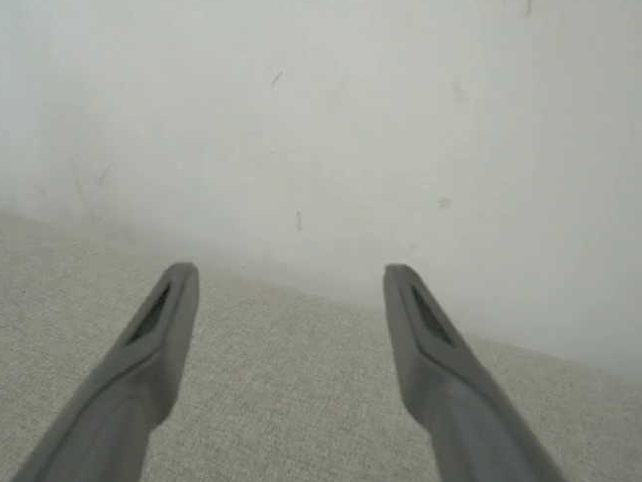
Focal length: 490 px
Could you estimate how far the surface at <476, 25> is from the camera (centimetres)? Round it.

Approximately 33 cm.

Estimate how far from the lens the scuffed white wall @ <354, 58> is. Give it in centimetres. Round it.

Approximately 36 cm.

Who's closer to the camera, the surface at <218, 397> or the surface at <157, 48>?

The surface at <218, 397>.

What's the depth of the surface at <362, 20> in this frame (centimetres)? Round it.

Approximately 35 cm.

